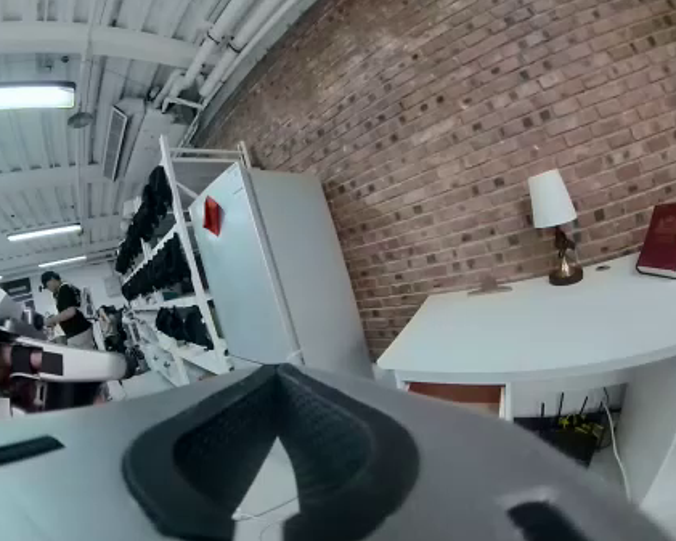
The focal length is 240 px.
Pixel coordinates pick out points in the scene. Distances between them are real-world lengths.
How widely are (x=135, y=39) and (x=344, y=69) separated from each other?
148.4 centimetres

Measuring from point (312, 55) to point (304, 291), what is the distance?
136.8 cm

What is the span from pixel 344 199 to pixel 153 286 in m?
1.615

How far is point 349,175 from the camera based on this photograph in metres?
1.254

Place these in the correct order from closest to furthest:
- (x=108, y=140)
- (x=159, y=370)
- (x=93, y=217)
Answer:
(x=108, y=140) < (x=159, y=370) < (x=93, y=217)

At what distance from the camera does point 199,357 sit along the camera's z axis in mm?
1379

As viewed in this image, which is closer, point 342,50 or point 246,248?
point 246,248

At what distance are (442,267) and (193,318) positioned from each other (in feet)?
4.090

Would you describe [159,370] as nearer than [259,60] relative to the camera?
No

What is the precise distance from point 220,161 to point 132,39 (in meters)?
1.149

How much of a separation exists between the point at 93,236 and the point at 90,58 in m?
3.428

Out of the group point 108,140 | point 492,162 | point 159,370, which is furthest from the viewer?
point 159,370

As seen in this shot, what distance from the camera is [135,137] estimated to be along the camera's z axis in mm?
1578

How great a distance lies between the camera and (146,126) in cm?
148.2

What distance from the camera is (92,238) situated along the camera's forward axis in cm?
280.1

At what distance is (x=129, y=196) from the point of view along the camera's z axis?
2.902m

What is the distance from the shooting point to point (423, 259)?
117.1 cm

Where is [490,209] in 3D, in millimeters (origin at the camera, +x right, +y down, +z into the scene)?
(643, -235, 956)

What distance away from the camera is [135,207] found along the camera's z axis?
1859mm

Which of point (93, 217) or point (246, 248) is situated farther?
point (93, 217)

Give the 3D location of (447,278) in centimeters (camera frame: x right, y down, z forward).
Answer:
(50.7, 4.2, 113.1)

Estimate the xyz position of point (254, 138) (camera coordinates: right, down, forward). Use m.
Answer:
(-0.581, -0.973, 1.546)

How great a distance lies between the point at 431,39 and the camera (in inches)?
32.48
